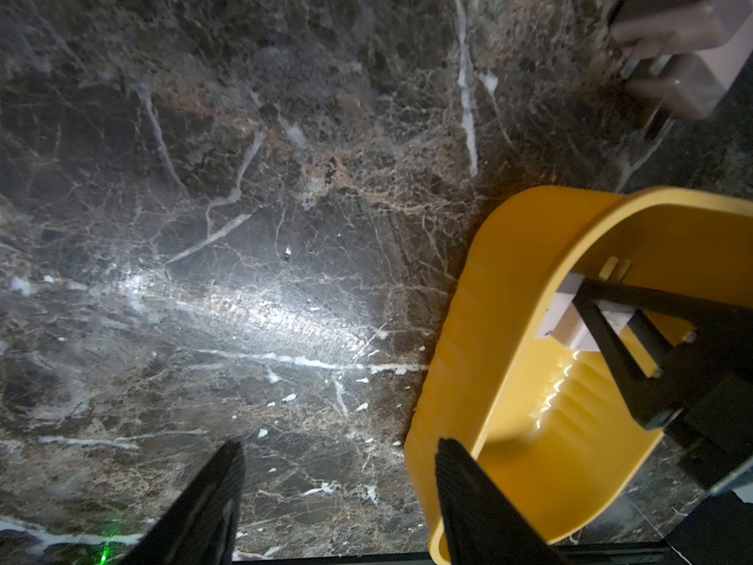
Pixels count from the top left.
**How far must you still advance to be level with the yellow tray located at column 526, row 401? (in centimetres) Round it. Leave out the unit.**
13

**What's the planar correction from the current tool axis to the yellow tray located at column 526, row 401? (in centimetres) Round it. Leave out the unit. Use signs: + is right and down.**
16, 12

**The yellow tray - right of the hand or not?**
Yes.

